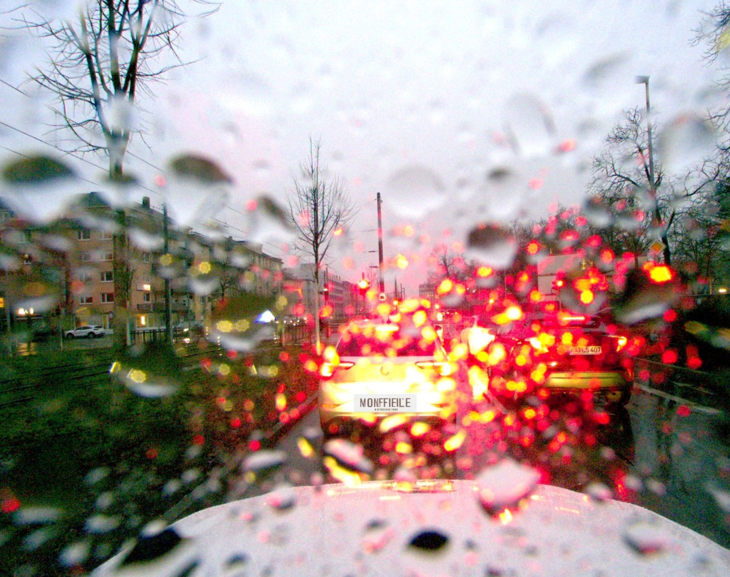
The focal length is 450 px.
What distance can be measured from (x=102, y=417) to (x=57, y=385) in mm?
5162

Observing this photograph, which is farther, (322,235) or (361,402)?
(322,235)

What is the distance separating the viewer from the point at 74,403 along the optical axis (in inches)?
338

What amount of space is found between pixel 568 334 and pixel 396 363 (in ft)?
9.50

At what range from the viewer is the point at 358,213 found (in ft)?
49.0

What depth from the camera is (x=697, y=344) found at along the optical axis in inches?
438

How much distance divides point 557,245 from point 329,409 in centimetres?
407

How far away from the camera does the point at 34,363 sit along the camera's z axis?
58.5ft

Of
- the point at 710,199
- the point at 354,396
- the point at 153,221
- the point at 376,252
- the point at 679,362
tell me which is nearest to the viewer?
the point at 354,396

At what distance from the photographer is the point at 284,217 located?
15087 millimetres

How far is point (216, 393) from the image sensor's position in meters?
8.36

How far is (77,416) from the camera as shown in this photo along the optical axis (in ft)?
23.8

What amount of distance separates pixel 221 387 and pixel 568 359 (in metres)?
6.70

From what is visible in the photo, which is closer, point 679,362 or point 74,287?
point 679,362

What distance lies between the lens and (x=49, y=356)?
862 inches

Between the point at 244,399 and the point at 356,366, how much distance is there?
3.24 meters

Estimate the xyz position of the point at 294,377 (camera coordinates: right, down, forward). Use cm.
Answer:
(-143, 187, 969)

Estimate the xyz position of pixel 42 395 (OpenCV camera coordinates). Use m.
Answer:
(-6.41, 2.14, 9.74)

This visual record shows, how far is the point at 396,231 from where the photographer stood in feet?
104

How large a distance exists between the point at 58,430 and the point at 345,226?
10416mm

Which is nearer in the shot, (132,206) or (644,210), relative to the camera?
(132,206)

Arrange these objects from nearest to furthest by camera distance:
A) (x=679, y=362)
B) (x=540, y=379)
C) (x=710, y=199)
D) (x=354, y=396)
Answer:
(x=354, y=396), (x=540, y=379), (x=679, y=362), (x=710, y=199)

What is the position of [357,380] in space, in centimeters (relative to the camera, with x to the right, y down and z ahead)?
(-6, 105, 524)
